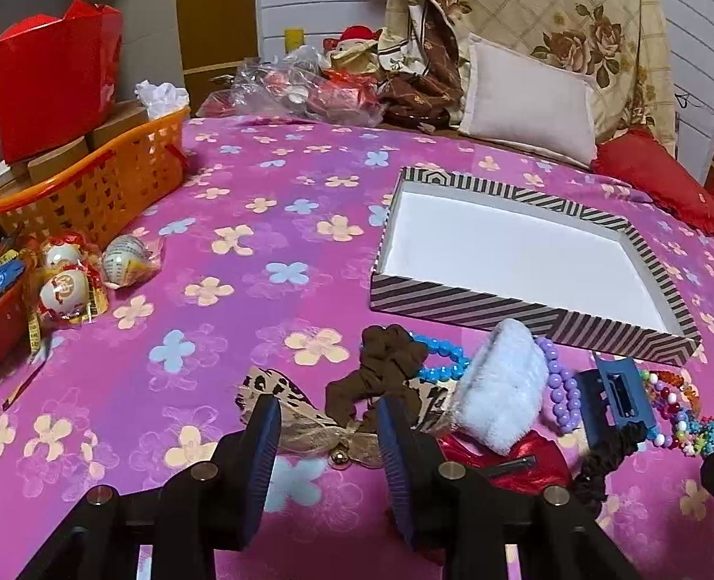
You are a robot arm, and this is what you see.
How far is pixel column 278, row 62 from me, looking through this camera? Tell me briefly. -> It's roughly 0.847 m from the lens.
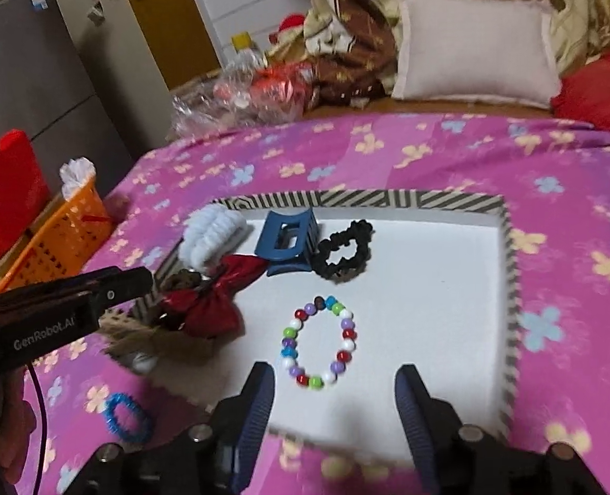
How far is pixel column 221, row 324 from me, looking through this camera? Tell me briefly. -> It's roughly 0.254 m from the lens.
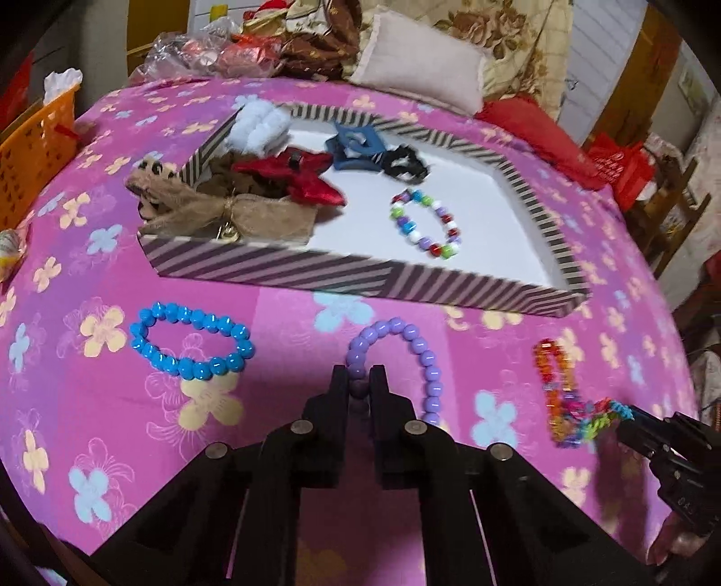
How far is pixel column 569, row 130 from me, looking through this camera? Tell me briefly. -> It's roughly 0.808 m from the lens.
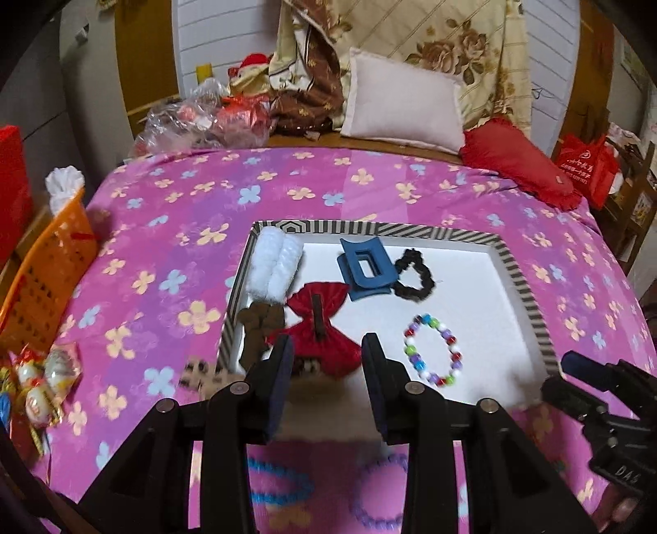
How far is pixel column 501, row 216 from me, looking through this camera? Tell me briefly. -> It's roughly 0.392 m from the lens.
